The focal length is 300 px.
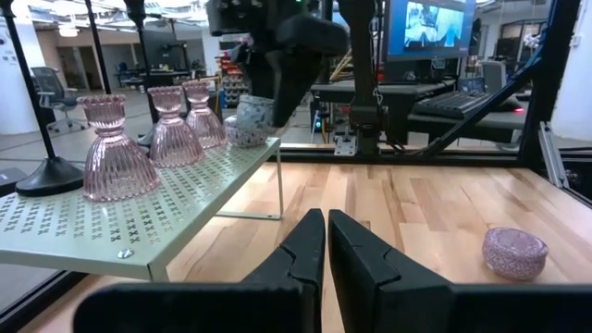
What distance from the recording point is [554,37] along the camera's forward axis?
1.985 ft

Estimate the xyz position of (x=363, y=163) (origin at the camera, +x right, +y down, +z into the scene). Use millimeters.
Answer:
(165, -16, 768)

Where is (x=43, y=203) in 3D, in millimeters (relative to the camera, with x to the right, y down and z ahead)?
(-239, 32, 278)

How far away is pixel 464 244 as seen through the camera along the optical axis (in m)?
0.43

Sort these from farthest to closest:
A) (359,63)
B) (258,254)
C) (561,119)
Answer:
(561,119) → (359,63) → (258,254)

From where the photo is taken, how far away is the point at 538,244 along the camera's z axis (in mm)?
352

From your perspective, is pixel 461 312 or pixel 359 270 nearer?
pixel 461 312

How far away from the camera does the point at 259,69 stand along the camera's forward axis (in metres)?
0.36

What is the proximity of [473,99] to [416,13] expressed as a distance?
14.00 inches

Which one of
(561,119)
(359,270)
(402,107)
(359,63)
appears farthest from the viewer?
(561,119)

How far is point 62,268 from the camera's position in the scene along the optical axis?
0.20 metres

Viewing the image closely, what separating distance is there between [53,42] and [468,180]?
5.28 meters

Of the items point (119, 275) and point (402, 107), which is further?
point (402, 107)

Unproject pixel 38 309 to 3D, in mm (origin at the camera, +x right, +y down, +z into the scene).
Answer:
(-295, 159, 336)

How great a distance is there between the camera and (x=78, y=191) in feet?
0.98

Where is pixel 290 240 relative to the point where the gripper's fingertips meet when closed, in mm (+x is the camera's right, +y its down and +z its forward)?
(-12, -1, -31)

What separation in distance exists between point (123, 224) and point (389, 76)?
44.63 inches

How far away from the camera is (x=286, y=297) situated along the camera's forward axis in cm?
3.5

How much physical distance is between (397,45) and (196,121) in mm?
818

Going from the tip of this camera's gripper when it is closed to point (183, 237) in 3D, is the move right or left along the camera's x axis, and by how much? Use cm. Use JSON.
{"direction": "left", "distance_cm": 9.6}

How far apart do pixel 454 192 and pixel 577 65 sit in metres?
3.72

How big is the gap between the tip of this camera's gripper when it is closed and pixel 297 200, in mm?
488

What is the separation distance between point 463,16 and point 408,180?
0.96 m

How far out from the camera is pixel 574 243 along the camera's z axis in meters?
0.43

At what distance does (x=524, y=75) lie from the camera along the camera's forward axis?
0.65 metres

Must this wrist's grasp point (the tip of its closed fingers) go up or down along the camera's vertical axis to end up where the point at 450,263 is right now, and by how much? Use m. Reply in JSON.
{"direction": "down", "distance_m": 0.106}
